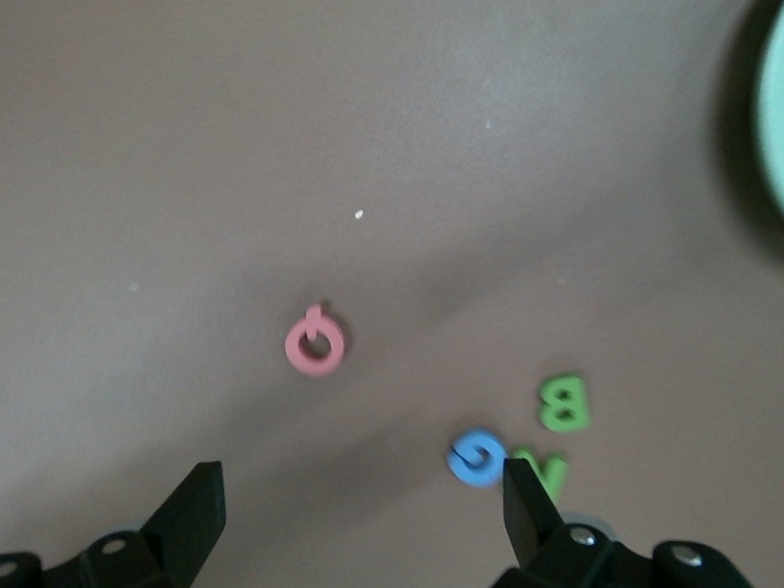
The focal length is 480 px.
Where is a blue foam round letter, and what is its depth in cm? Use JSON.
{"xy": [478, 453], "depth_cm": 27.7}
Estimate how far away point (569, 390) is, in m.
0.268
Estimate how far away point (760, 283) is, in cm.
26.1
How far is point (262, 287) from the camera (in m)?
0.265
